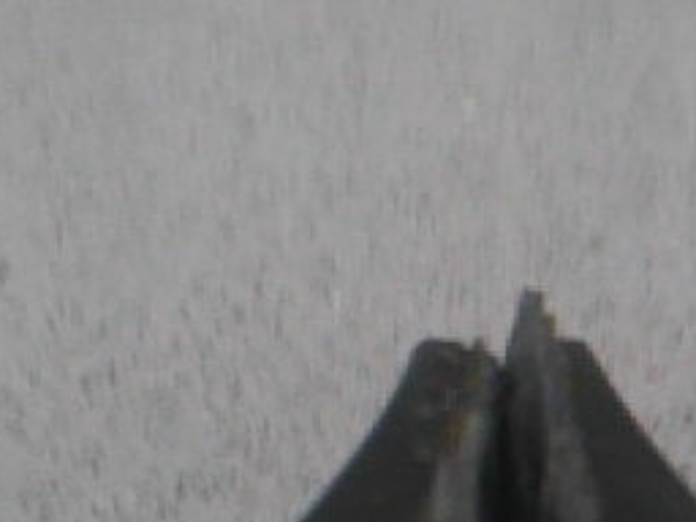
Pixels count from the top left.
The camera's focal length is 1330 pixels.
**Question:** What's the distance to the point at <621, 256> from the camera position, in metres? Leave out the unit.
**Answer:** 0.388

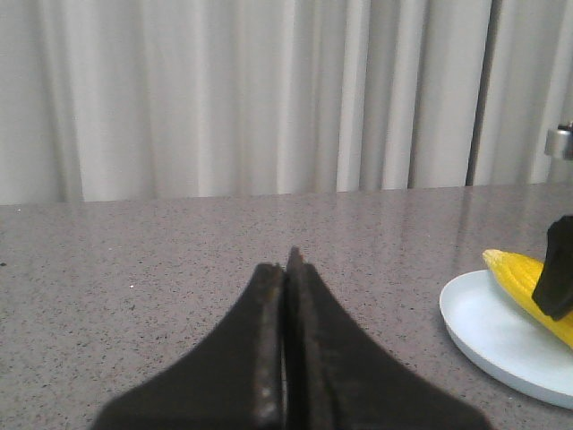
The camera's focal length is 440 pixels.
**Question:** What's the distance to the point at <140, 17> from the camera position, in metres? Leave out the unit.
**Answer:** 0.668

